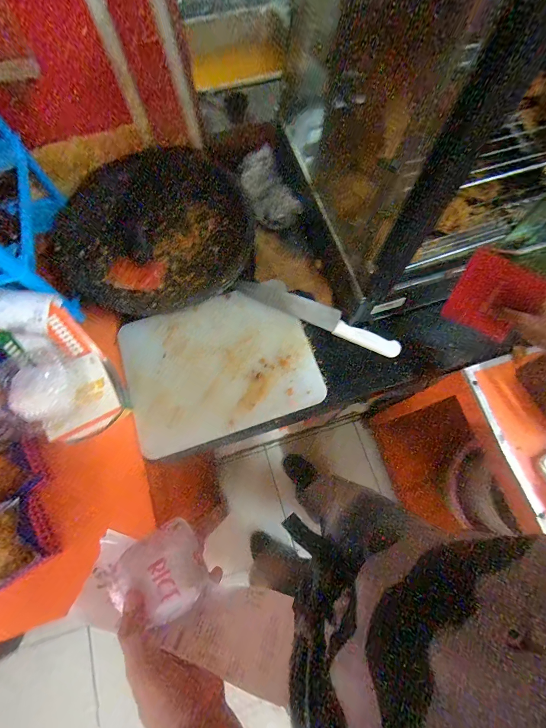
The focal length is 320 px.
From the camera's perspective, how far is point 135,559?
0.281 meters

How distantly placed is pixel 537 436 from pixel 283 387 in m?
0.478

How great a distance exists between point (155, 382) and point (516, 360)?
2.291 feet

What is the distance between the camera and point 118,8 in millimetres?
500

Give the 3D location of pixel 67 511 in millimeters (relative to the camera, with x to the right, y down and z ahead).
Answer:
(-378, 271, 584)

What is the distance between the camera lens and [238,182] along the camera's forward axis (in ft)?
2.419

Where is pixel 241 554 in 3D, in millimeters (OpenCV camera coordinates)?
(-118, 717, 1196)

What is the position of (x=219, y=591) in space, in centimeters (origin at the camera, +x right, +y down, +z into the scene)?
(-5.2, 22.3, 31.2)

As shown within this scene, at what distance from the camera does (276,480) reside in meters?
1.319

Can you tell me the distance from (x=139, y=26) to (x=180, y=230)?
31.7 cm

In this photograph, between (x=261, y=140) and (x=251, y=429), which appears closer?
(x=251, y=429)

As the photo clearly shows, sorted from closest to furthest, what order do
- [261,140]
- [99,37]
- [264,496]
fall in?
[99,37]
[261,140]
[264,496]

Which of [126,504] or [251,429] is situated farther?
[126,504]

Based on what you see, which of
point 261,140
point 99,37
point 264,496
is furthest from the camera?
point 264,496

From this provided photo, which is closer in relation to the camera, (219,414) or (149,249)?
(219,414)

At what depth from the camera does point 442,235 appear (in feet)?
1.873

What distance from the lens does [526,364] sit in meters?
0.601

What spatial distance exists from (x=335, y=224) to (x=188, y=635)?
65.5 cm

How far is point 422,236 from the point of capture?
58.1cm

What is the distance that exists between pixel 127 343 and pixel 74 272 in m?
0.201

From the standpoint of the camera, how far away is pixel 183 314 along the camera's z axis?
0.647 meters

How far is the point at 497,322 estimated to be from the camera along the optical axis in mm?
596

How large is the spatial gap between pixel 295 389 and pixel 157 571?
1.261ft
